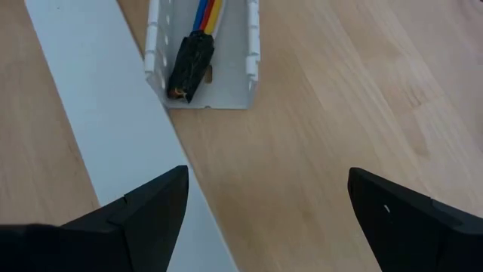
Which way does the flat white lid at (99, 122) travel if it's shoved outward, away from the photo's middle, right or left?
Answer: left
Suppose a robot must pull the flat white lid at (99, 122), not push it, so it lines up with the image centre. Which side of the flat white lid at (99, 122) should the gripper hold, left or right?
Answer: right
